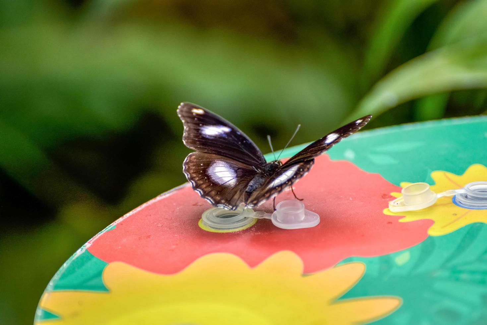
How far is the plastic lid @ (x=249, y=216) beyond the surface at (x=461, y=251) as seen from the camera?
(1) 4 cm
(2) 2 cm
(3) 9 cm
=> 1
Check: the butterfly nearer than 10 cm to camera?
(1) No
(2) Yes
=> 1
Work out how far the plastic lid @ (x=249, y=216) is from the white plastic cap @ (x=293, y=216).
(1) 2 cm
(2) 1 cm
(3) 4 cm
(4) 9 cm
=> 1
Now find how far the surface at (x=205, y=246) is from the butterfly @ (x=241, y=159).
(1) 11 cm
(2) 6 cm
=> 2
